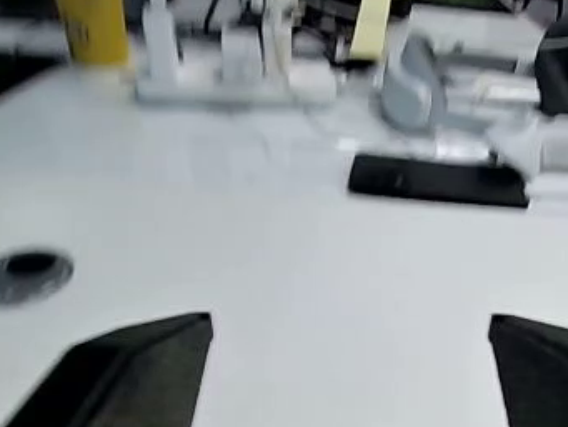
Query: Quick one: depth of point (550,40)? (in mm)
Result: about 630 millimetres
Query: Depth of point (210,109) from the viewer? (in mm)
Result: about 625 millimetres
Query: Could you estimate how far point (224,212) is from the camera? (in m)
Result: about 0.426 metres
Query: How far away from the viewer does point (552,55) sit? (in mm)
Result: about 631 millimetres
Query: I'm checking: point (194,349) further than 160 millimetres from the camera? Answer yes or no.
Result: no
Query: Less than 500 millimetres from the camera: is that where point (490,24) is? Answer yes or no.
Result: no
